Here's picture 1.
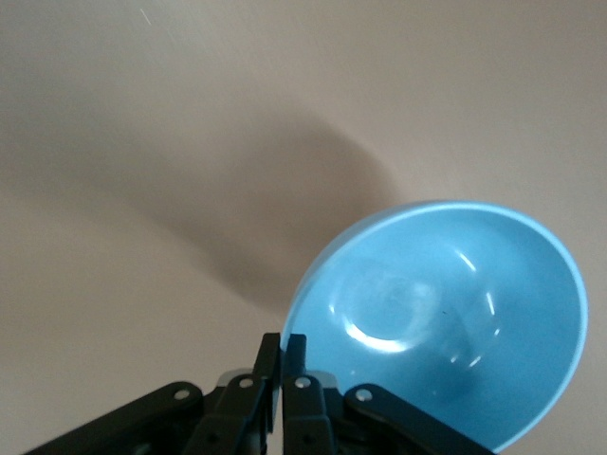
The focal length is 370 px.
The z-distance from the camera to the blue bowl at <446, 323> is 197 millimetres.
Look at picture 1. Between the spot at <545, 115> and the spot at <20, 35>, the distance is 327 millimetres.
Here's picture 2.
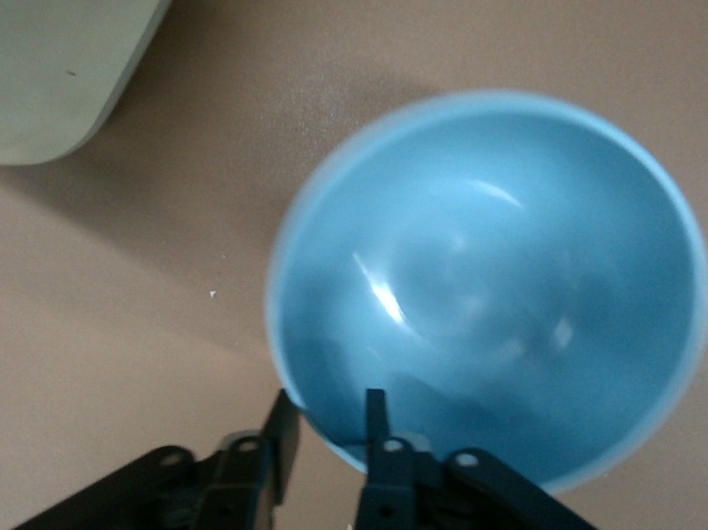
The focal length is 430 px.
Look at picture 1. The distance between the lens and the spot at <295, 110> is 232 millimetres.
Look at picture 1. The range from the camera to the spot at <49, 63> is 218 millimetres.
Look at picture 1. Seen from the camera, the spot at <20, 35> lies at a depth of 214 millimetres.
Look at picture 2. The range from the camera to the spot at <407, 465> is 109 millimetres.
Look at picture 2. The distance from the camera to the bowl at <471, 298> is 172 millimetres.
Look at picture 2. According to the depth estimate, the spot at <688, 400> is 194 millimetres from the camera.
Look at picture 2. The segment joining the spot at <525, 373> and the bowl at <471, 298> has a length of 36 millimetres.
